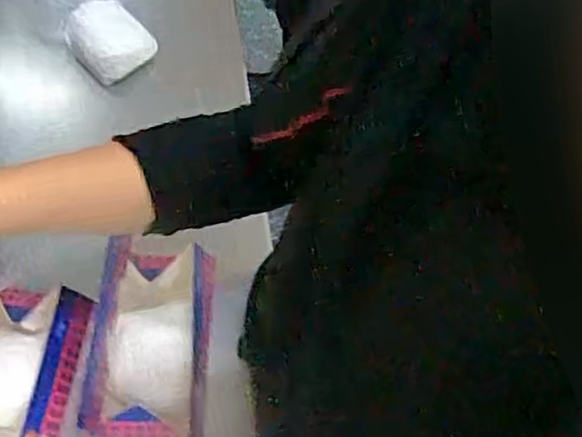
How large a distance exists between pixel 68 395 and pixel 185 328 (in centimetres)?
12.2

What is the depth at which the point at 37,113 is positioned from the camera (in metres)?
0.899

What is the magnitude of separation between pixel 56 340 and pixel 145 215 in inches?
9.24

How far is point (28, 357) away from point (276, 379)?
0.297m

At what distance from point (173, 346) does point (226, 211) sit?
0.197 meters

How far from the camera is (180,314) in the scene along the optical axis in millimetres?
631

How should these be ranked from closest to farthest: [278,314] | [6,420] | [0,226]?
[0,226] → [278,314] → [6,420]

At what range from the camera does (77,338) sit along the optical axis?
2.027 feet

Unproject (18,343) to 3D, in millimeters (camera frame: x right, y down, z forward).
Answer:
(-248, 113, 610)

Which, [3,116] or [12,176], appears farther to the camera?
[3,116]

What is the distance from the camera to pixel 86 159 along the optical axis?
1.390 feet

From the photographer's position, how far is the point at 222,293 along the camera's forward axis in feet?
2.179

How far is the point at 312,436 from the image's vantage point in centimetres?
40.7

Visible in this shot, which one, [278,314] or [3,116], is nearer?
[278,314]

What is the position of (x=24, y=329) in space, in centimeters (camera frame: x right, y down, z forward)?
(-24.5, 10.2, 61.4)

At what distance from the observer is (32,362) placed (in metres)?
0.612

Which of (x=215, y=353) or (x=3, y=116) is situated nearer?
(x=215, y=353)

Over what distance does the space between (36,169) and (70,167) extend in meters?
0.020

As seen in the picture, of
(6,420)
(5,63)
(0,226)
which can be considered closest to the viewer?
(0,226)

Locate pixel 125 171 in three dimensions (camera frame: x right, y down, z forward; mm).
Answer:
(-105, -30, 425)

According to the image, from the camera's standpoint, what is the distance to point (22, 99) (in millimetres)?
880

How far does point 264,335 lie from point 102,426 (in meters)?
0.229

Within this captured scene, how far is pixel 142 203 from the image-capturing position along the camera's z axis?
434 millimetres
